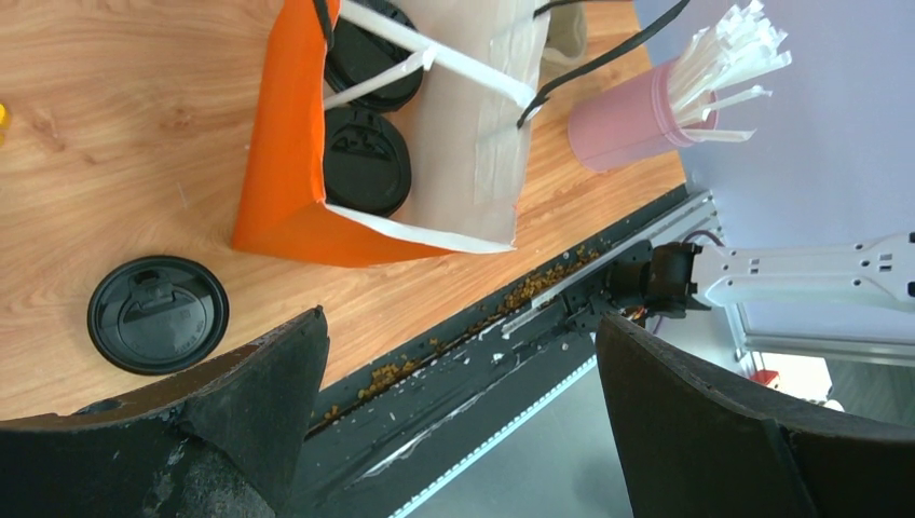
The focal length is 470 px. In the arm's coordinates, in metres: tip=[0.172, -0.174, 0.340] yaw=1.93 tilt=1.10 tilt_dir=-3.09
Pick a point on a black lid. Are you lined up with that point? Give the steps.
Black lid: pixel (160, 301)
Spot straight below the gripper: (275, 318)
Error right in the picture: about -0.091 m
Error up in the picture: about 0.011 m
Picture right, in the arm's axes = (cos(yaw), sin(yaw)) = (cos(1.93), sin(1.93)) = (-0.352, 0.936)
Picture up, in the arm's axes = (-sin(yaw), cos(yaw)) = (-0.936, -0.352)
Move = error right * picture right + error up * picture up = -0.091 * (-0.352, 0.936) + 0.011 * (-0.936, -0.352) = (0.022, -0.089) m
New position = tip + move = (0.172, -0.174) + (0.022, -0.089) = (0.194, -0.263) m
Length of the move = sqrt(0.022^2 + (-0.089)^2) = 0.092 m
Lined up (within 0.02 m)? 0.092 >= 0.02, so no
